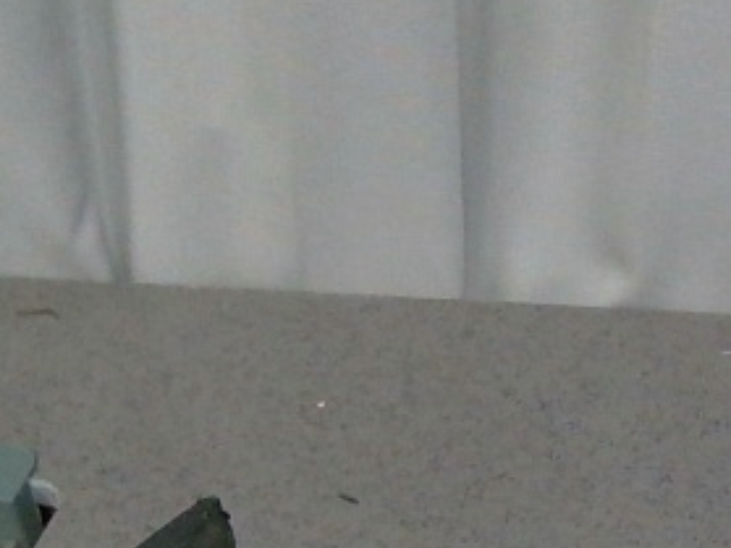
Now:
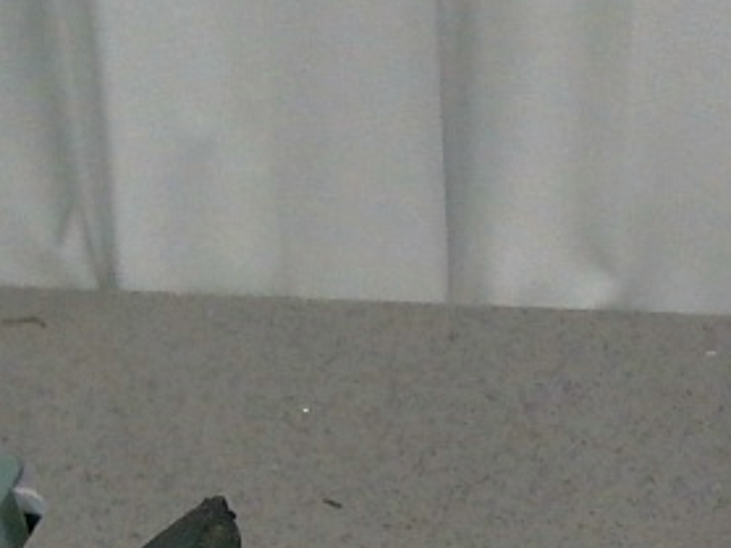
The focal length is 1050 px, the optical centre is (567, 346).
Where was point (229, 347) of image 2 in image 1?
[243, 341]
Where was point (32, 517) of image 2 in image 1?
[47, 510]
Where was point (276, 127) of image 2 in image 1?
[293, 120]
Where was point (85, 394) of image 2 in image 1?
[99, 387]
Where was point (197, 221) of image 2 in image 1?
[213, 214]
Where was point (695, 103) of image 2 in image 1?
[715, 101]
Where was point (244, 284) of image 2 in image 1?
[259, 278]
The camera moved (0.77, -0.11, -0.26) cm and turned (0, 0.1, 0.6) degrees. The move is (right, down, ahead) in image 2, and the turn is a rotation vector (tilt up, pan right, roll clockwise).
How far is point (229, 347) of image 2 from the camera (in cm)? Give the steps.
In image 1: (243, 341)
Lens distortion: small
Corrected for the turn = (243, 341) rotated by (0, -0.1, -0.6) degrees = (241, 344)
Shift in x = 241 - 229 = 12 px
Pixels from centre = 241 - 567 = -326 px
Depth = (focal length * move right - pixels from centre * move ahead) / shift = (1050 * 0.77 - (-326) * (-0.26)) / 12 = (808.5 - 84.76) / 12 = 723.74 / 12 = 60.3 cm
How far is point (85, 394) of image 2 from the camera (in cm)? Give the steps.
In image 1: (99, 387)
Lens distortion: small
Corrected for the turn = (99, 387) rotated by (0, -0.1, -0.6) degrees = (97, 392)
Shift in x = 97 - 85 = 12 px
Pixels from centre = 97 - 567 = -470 px
Depth = (focal length * move right - pixels from centre * move ahead) / shift = (1050 * 0.77 - (-470) * (-0.26)) / 12 = (808.5 - 122.2) / 12 = 686.3 / 12 = 57.2 cm
